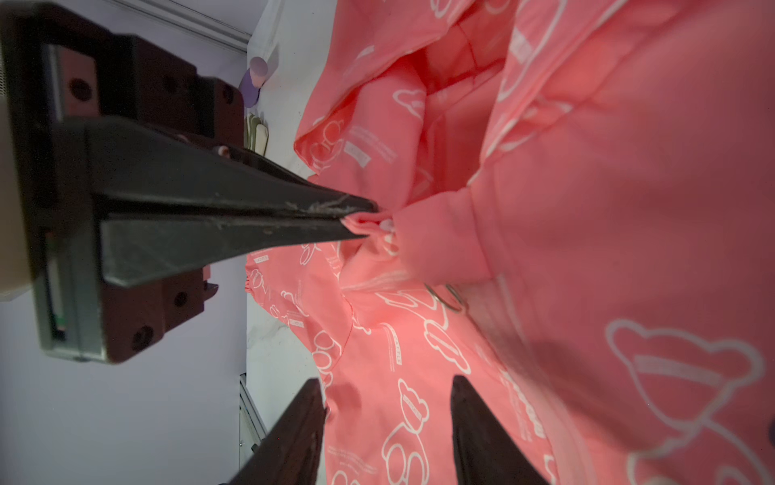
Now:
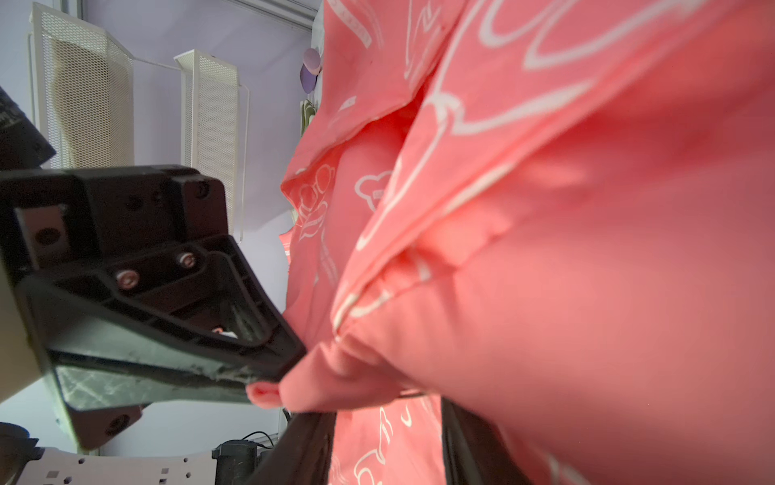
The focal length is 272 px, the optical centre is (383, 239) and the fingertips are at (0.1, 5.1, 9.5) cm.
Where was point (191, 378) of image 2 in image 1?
[282, 217]
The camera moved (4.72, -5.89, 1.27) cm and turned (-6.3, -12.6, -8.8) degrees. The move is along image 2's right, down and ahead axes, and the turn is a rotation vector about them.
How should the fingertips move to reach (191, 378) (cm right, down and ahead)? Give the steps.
Match in image 1: (282, 217)
Lens distortion: small
Corrected for the turn = (282, 217) rotated by (6.3, 12.6, 8.8) degrees = (351, 178)
Disparity in y = 178 - 378 = -200 px
Pixels from centre = 178 - 239 = -61 px
Depth = (focal length * move down - pixels from centre * move ahead) / disparity = (272 * (-5.89) - (-61) * 1.27) / (-200) = (-1602.08 - (-77.47)) / (-200) = -1524.61 / (-200) = 7.6 cm
Right of the camera: about -5.4 cm
Down from the camera: about 3.6 cm
Offset = (right, down, depth) - fingertips = (-5.4, 3.6, 7.6) - (0.1, 5.1, 9.5) = (-5.5, -1.5, -1.9) cm
Is that point where the fingertips would close? no
